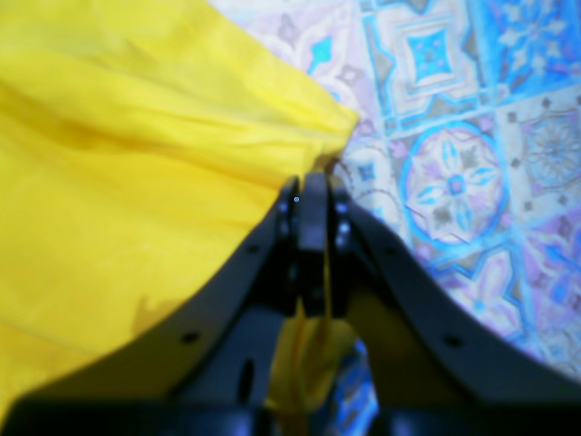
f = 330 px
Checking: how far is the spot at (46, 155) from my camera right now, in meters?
~0.154 meters.
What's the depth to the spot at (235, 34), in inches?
~7.0 inches.
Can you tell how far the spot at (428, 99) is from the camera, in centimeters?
~21.1 centimeters.
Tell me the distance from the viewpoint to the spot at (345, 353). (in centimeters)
~19.8 centimeters.
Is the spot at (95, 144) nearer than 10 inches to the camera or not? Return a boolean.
True
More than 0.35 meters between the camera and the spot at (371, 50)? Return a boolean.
False
